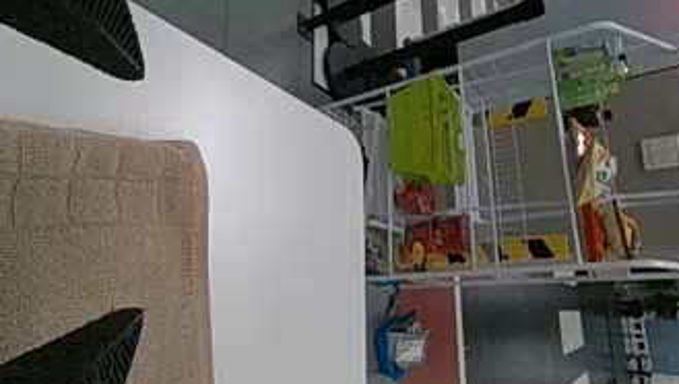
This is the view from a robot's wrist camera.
(1) What is the depth value of the towel at pixel <81, 269> in millimetres? Answer in JSON.
Solution: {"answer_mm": 251}
(2) Which is the far one, the surface at <50, 267> or the surface at <353, 108>? Answer in JSON.
Solution: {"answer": "surface at <353, 108>"}
(3) The surface at <601, 32> and the surface at <259, 42>: which is further from the camera? Answer in JSON.
Solution: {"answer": "surface at <259, 42>"}
(4) How far is the towel at pixel <81, 269> to the surface at <601, 32> in millimetres? Answer in JSON.
Solution: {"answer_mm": 1500}
(5) Could you work out the distance between the surface at <659, 60> and the surface at <259, 42> in millimetres? Answer in JSON.
Solution: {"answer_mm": 1608}
(6) Which is closer to the camera if you compare the surface at <190, 120> and the surface at <659, 60>? Answer in JSON.
Solution: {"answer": "surface at <190, 120>"}
(7) Estimate the distance from the camera to the surface at <277, 141>. In millimetres, please. Answer in JSON.
Solution: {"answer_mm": 419}
